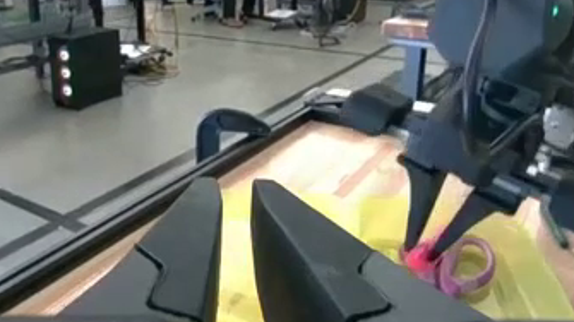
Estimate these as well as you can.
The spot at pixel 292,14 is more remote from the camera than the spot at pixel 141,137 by 267cm.
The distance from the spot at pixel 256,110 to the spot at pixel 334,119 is 295cm.
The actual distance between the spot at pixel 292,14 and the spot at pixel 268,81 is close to 180cm.
